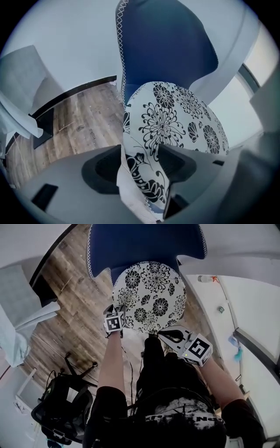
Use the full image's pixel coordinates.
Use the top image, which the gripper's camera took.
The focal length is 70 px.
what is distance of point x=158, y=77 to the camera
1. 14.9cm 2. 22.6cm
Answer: 2. 22.6cm
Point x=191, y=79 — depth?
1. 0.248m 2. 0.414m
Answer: 1. 0.248m
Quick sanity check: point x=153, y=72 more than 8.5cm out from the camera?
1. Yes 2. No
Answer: 1. Yes
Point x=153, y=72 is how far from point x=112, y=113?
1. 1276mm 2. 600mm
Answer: 2. 600mm
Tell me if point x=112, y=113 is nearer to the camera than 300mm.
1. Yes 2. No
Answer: 2. No
